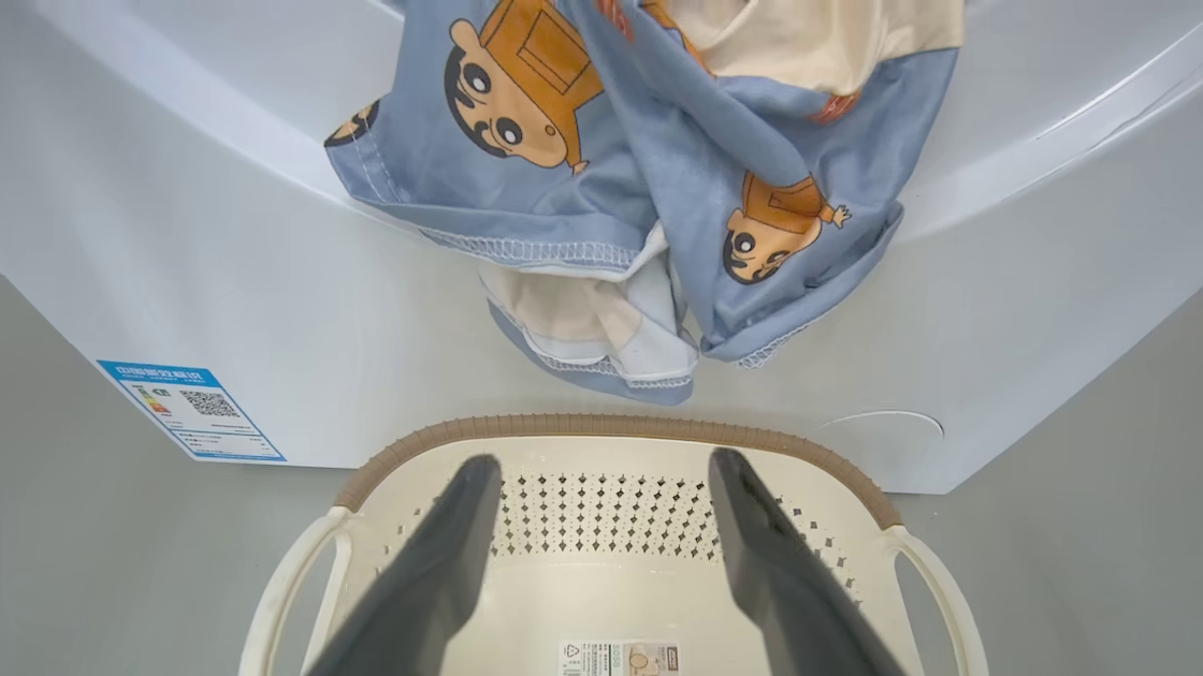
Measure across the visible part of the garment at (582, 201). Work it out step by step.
True size ≈ 17.4 cm
Opposite edges: (366, 201), (896, 201)
Apparent size = 896 − 366 = 530 px
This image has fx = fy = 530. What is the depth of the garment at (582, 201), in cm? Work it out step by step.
Distance = focal length × true size / apparent size = 530 × 17.4 / 530 = 17.4 cm
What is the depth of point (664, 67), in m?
0.14
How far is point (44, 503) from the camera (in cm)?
35.9
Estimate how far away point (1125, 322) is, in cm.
26.7
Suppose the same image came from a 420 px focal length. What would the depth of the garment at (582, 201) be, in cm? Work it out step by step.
Distance = focal length × true size / apparent size = 420 × 17.4 / 530 = 13.8 cm
